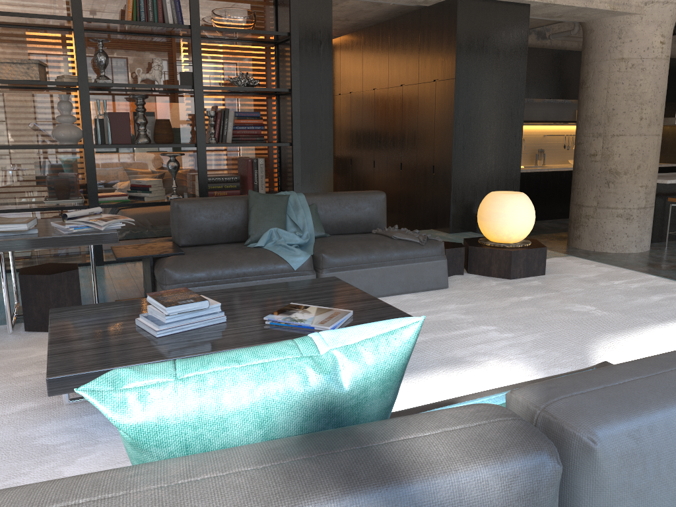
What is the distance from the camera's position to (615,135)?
7.63 metres

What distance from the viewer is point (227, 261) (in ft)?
12.0

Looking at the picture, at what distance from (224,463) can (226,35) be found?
5.46 metres

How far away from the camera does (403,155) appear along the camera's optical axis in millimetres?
7506

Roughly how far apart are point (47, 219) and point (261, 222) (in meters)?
1.43

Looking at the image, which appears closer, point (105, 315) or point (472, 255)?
point (105, 315)

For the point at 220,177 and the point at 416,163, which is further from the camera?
the point at 416,163

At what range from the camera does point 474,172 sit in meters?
6.73

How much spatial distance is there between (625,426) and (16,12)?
518 centimetres

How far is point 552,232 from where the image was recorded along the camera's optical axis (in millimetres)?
9503

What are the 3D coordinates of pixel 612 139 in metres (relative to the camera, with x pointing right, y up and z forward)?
(3.59, 1.49, 7.65)

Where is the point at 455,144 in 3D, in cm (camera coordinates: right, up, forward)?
(131, 122, 655)

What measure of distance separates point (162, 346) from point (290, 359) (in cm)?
150

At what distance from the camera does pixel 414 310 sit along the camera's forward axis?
378 cm

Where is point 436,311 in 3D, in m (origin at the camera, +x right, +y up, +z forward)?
(0.64, -0.37, 3.77)

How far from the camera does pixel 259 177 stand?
19.3ft

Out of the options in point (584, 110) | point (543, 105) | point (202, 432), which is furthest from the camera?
point (543, 105)

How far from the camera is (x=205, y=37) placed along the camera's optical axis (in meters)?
5.74

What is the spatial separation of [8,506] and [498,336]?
291 cm

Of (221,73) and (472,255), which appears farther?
(221,73)

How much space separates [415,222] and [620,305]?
369cm

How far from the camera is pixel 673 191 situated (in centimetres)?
855

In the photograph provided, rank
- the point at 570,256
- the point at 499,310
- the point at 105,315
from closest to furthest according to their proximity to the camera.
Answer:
1. the point at 105,315
2. the point at 499,310
3. the point at 570,256
